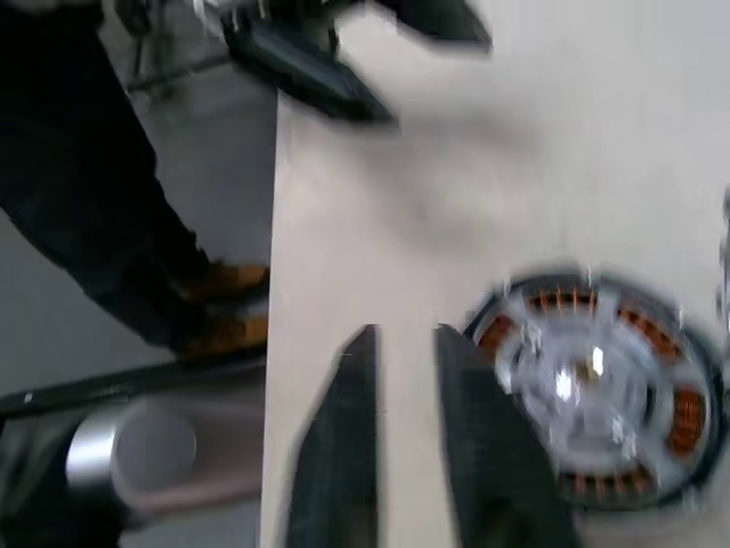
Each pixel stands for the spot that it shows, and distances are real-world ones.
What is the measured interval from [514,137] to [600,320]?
12.3cm

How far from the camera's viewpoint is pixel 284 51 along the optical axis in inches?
6.21

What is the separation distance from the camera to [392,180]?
237 millimetres

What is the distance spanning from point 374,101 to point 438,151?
0.329 feet

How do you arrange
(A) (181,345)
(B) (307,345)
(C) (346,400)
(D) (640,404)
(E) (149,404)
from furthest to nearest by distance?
1. (A) (181,345)
2. (E) (149,404)
3. (B) (307,345)
4. (D) (640,404)
5. (C) (346,400)

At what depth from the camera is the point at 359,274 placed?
0.204 m

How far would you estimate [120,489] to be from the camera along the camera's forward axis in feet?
1.039

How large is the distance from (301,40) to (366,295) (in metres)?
0.102

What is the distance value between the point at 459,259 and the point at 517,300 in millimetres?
40

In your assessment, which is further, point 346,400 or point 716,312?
point 716,312

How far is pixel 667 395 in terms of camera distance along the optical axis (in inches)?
5.54

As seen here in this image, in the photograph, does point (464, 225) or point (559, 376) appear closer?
point (559, 376)

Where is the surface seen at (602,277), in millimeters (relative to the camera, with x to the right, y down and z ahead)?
(88, 2, 161)

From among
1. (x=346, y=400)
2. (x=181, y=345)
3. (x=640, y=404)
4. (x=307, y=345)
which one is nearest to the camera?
(x=346, y=400)

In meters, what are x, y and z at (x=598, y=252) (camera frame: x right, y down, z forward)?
(0.101, -0.008, 0.187)

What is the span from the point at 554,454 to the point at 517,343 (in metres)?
0.037

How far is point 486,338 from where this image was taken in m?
0.159

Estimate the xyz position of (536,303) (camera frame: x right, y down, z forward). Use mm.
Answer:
(65, 11, 162)

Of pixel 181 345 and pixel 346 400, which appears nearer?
pixel 346 400

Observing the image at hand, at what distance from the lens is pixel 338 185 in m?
0.242

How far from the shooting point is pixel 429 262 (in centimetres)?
20.1

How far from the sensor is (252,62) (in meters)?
0.165

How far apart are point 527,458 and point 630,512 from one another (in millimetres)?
95
